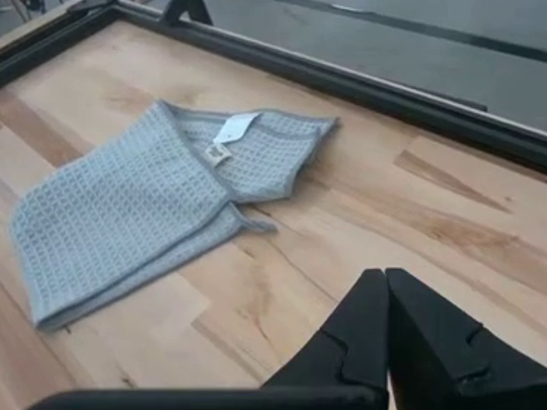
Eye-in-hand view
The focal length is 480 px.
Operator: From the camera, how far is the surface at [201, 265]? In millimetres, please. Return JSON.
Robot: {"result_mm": 380}
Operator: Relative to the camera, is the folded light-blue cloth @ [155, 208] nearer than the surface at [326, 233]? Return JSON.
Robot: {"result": false}
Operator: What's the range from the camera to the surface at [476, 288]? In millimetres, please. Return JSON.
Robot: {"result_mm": 297}
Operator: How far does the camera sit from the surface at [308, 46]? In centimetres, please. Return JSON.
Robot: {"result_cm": 232.2}
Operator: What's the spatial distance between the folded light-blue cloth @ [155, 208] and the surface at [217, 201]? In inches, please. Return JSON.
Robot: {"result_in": 2.3}
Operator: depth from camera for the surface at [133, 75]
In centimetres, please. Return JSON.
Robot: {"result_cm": 62.6}
